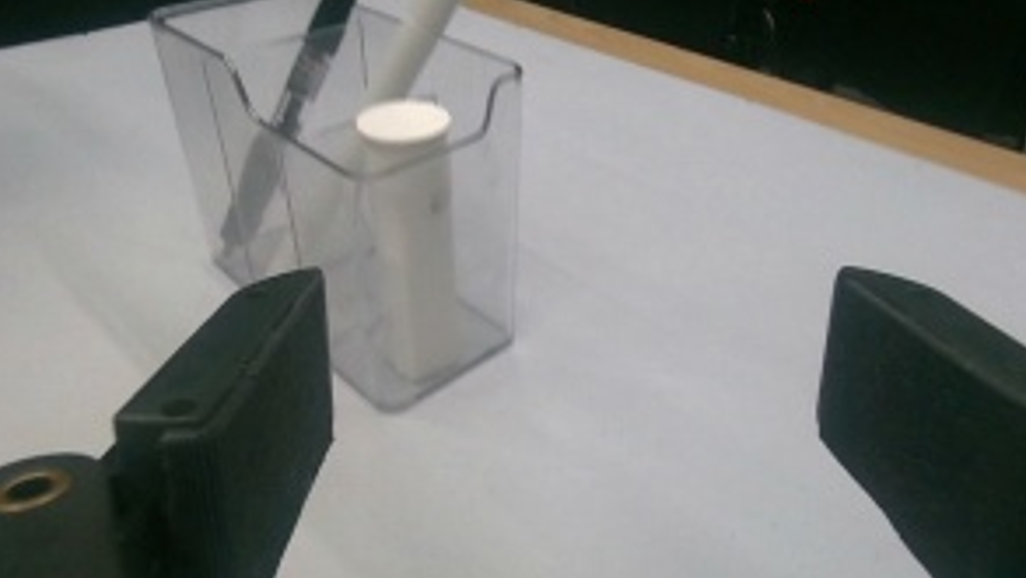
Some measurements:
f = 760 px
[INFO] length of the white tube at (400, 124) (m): 0.086
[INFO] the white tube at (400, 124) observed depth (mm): 212
